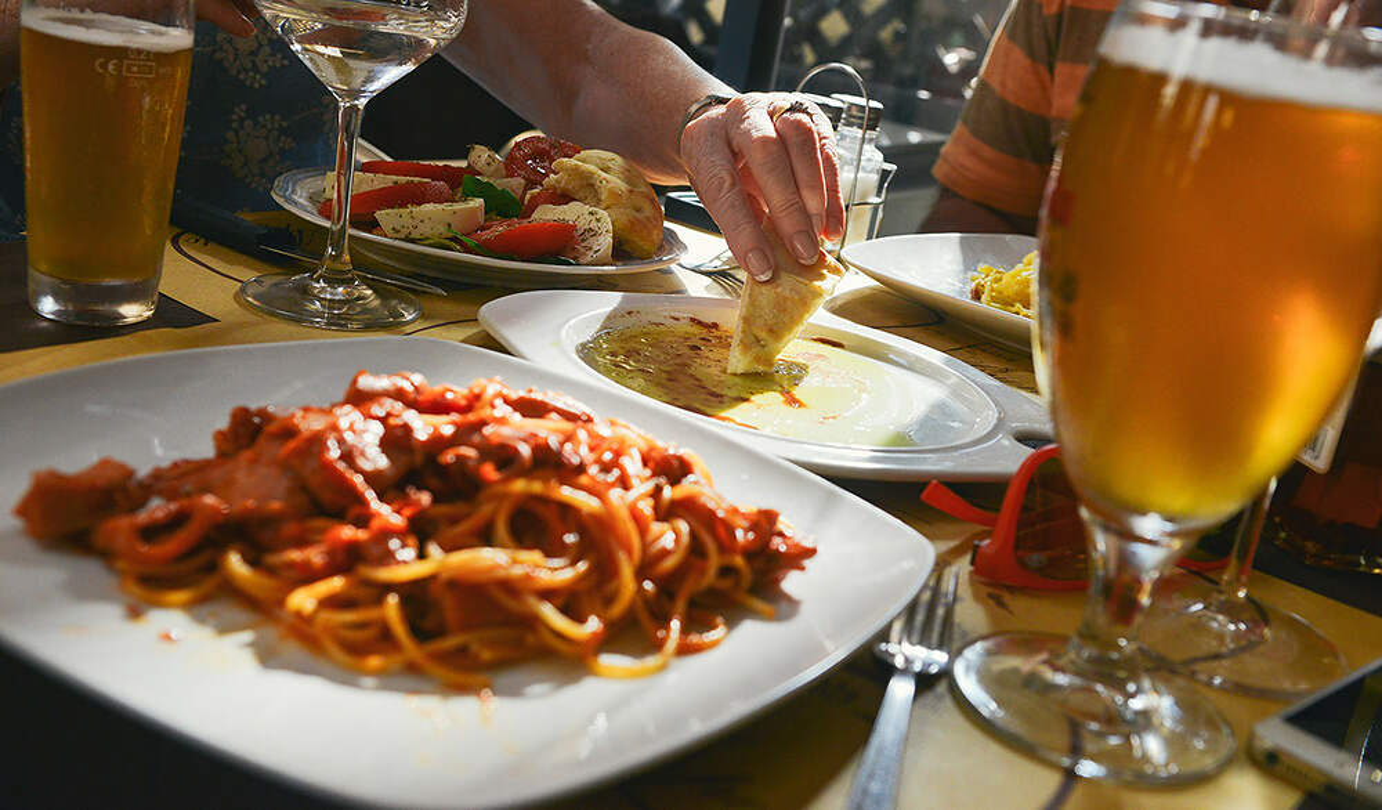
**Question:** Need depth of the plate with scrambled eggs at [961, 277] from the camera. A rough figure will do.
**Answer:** 96 cm.

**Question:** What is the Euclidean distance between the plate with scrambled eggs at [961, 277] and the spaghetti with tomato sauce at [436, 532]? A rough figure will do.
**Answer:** 53 cm.

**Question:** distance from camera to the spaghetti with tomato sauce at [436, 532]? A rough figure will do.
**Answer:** 49 cm.

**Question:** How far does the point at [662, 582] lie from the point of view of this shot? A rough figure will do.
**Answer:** 49 cm.

